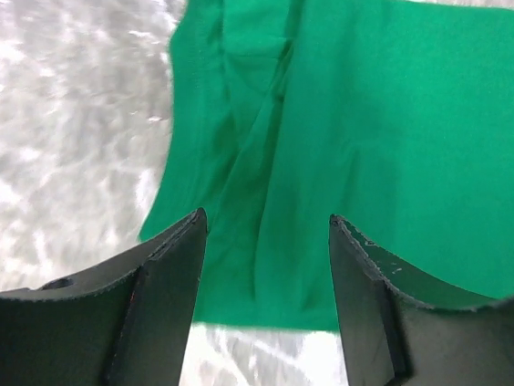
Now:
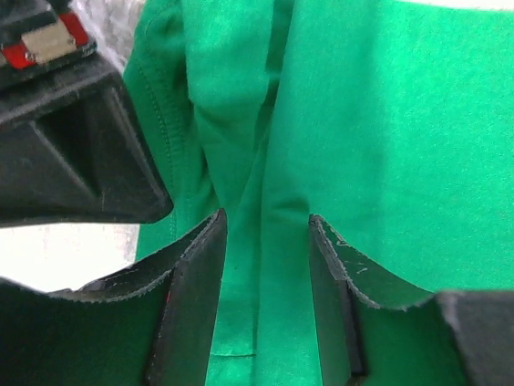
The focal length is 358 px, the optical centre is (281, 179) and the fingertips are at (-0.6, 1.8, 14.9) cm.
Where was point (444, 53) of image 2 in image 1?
[409, 31]
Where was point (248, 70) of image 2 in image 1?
[266, 32]
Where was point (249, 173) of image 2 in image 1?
[260, 108]
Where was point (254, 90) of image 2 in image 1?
[269, 44]
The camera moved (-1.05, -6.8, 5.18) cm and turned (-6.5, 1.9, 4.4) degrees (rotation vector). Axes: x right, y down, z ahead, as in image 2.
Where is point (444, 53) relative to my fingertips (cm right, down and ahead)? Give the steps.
In image 1: (409, 31)
Lens distortion: small
With the camera's turn undone = (409, 31) rotated by (6.5, -1.9, -4.4) degrees = (389, -27)
Disparity in y = -27 - 53 = -80 px
Pixels from centre = -27 - 179 = -206 px
Depth = (focal length * move down - pixels from centre * move ahead) / disparity = (358 * (-6.8) - (-206) * 5.18) / (-80) = (-2434.4 - (-1067.08)) / (-80) = -1367.32 / (-80) = 17.1 cm
Right of the camera = (x - centre x) * depth / focal length = (444 - 281) * 17.1 / 358 = 7.8 cm
Down from the camera = (y - centre y) * depth / focal length = (53 - 179) * 17.1 / 358 = -6.0 cm
Offset = (right, down, depth) - fingertips = (7.8, -6.0, 17.1) - (-0.6, 1.8, 14.9) = (8.4, -7.8, 2.2) cm
Would the fingertips close on that exact spot? no
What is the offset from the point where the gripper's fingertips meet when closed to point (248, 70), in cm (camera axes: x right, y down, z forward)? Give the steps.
In image 1: (266, 32)
Lens distortion: small
With the camera's turn undone = (266, 32) rotated by (6.5, -1.9, -4.4) degrees = (239, -16)
Disparity in y = -16 - 70 = -86 px
Pixels from centre = -16 - 179 = -195 px
Depth = (focal length * move down - pixels from centre * move ahead) / disparity = (358 * (-6.8) - (-195) * 5.18) / (-86) = (-2434.4 - (-1010.1)) / (-86) = -1424.3 / (-86) = 16.6 cm
Right of the camera = (x - centre x) * depth / focal length = (248 - 281) * 16.6 / 358 = -1.5 cm
Down from the camera = (y - centre y) * depth / focal length = (70 - 179) * 16.6 / 358 = -5.1 cm
Offset = (right, down, depth) - fingertips = (-1.5, -5.1, 16.6) - (-0.6, 1.8, 14.9) = (-0.9, -6.9, 1.7) cm
Would the fingertips close on that exact spot? no
